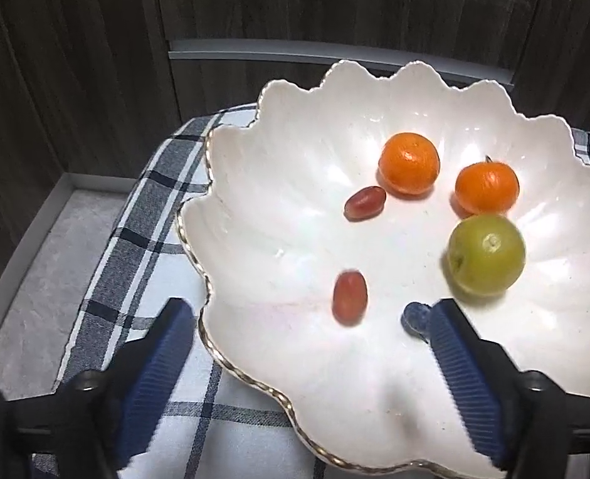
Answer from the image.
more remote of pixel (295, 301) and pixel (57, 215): Pixel (57, 215)
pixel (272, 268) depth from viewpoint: 22 cm
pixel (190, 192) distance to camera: 28 cm
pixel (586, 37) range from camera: 42 cm
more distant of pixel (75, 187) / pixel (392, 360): Pixel (75, 187)
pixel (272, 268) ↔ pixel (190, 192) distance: 10 cm
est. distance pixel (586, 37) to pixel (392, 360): 61 cm
